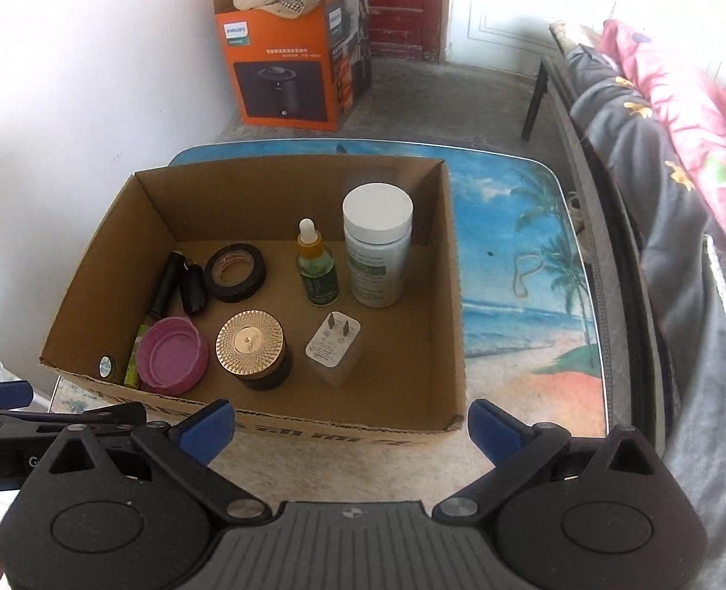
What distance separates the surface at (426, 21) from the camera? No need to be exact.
about 58 inches
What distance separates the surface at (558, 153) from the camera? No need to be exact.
about 49 inches
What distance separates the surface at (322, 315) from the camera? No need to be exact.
about 14 inches
